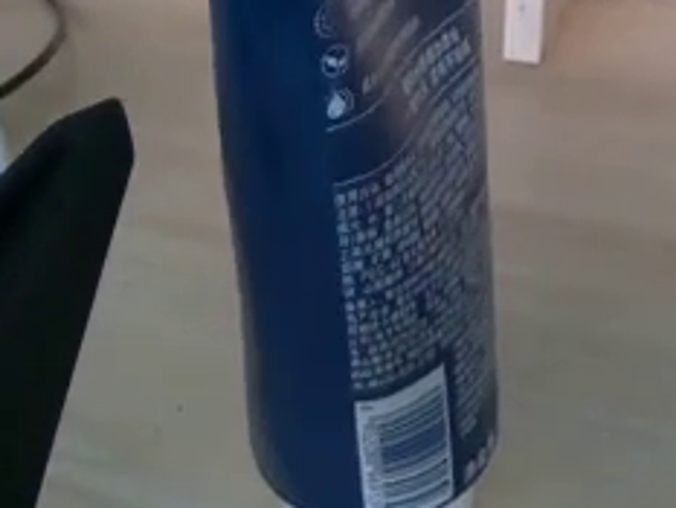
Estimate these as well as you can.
depth from camera for the tube at pixel (x=355, y=79)
[1] 664 mm
[2] 141 mm
[3] 306 mm
[4] 65 mm
[2] 141 mm
Please compute the straight-line distance between the surface at (x=76, y=175) and the tube at pixel (x=355, y=79).
[1] 52 mm
[2] 241 mm
[3] 112 mm
[1] 52 mm
Judging from the image, how far is the surface at (x=268, y=126) from the surface at (x=372, y=236)?
[1] 26 mm
[2] 13 mm
[1] 26 mm
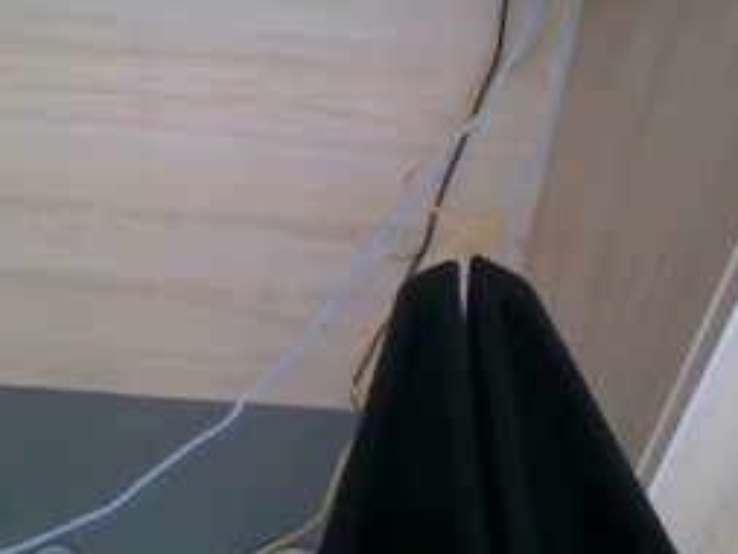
depth from camera for the surface at (x=263, y=406)
[1] 4273 mm
[2] 2849 mm
[3] 1267 mm
[4] 1900 mm
[3] 1267 mm
Please compute the straight-line distance between the surface at (x=68, y=164) and the surface at (x=179, y=205).
[1] 191 mm
[2] 121 mm
[2] 121 mm
Judging from the image, how far is the surface at (x=21, y=467) from the surface at (x=263, y=406)?
[1] 152 mm
[2] 305 mm
[2] 305 mm
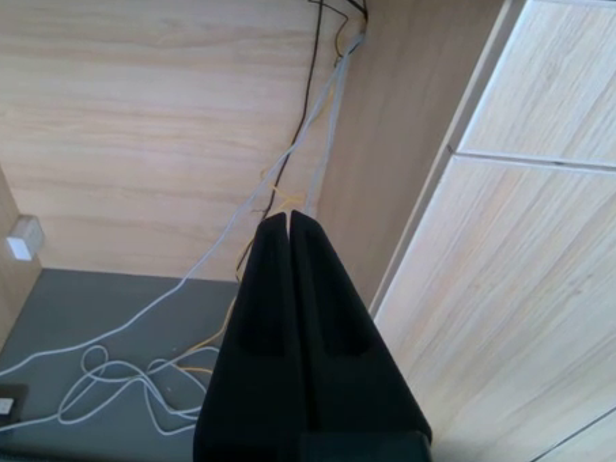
depth from camera for the pale wood-grain cabinet at pixel (x=558, y=250)
[1] 1054 mm
[2] 500 mm
[2] 500 mm
Please compute the straight-line distance between the surface at (x=84, y=334) and the pale wood-grain cabinet at pixel (x=558, y=250).
[1] 590 mm
[2] 1036 mm
[3] 1819 mm
[4] 336 mm
[2] 1036 mm
Judging from the image, how far is the surface at (x=411, y=181) from the surface at (x=452, y=310)?
[1] 82 mm
[2] 175 mm
[3] 38 mm
[4] 18 mm
[2] 175 mm
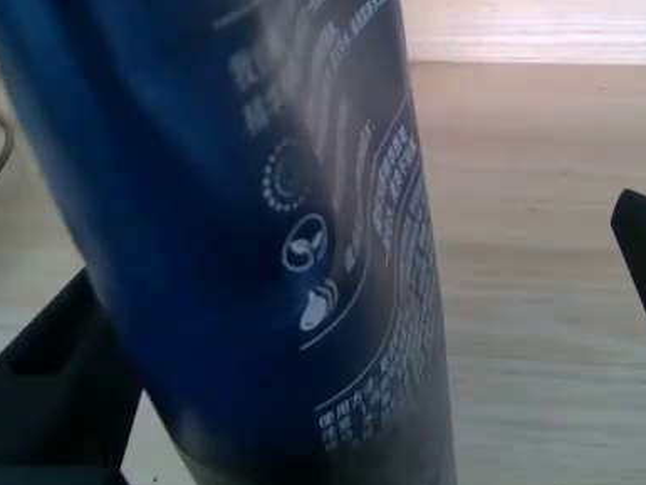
depth from camera for the surface at (x=576, y=395)
[1] 808 mm
[2] 388 mm
[3] 186 mm
[4] 89 mm
[3] 186 mm
Please compute the straight-line distance between the surface at (x=34, y=365) and the surface at (x=631, y=56).
[1] 392 mm
[2] 194 mm
[1] 392 mm
Judging from the image, how far is the surface at (x=64, y=86) from the surface at (x=593, y=455)?
[1] 181 mm
[2] 107 mm
[1] 181 mm
